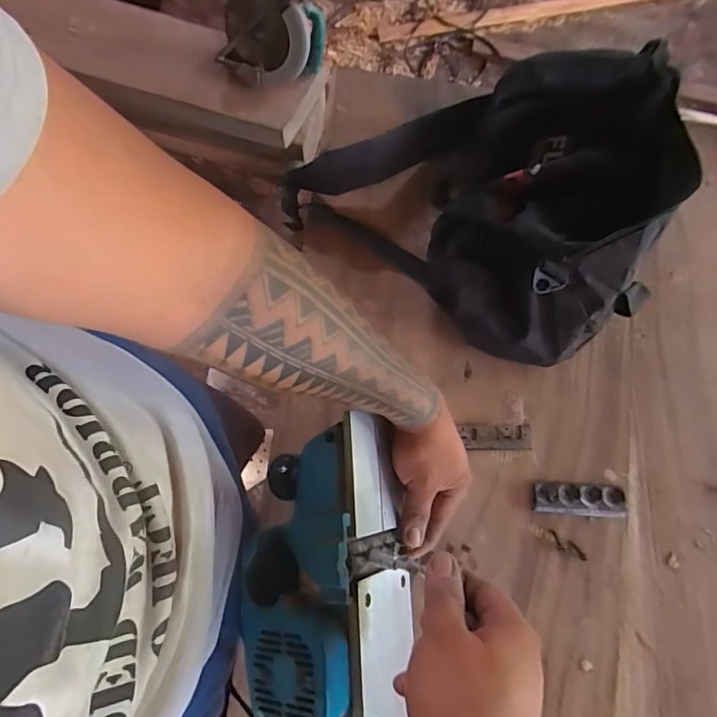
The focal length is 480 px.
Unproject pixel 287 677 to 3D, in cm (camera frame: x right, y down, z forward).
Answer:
(-5.3, 24.0, 35.9)

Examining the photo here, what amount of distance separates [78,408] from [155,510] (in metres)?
0.07

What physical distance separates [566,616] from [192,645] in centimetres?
39.4

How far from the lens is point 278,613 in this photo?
376mm

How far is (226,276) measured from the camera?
0.885 feet

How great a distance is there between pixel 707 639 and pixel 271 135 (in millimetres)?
1254

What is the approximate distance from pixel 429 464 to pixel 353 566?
0.359 ft

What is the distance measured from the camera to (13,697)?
0.514 feet

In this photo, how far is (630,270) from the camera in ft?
1.68

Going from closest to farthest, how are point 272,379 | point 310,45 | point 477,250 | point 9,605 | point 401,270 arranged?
point 9,605 → point 272,379 → point 477,250 → point 401,270 → point 310,45

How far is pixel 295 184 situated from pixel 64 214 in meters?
0.44

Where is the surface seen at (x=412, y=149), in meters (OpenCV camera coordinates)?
(0.067, -0.256, 0.594)

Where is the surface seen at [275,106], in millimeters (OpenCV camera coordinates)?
(-197, -597, 1147)

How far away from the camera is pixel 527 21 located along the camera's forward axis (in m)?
1.59

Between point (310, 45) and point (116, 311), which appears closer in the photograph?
point (116, 311)

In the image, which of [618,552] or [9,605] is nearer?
[9,605]

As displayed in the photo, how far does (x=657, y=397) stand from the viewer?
0.58m

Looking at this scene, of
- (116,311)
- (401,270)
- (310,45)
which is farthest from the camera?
(310,45)

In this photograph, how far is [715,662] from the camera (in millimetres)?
516

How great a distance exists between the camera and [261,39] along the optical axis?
105.6cm

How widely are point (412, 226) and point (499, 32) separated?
138.0cm

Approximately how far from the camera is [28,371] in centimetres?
26.4

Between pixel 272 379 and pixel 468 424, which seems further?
pixel 468 424
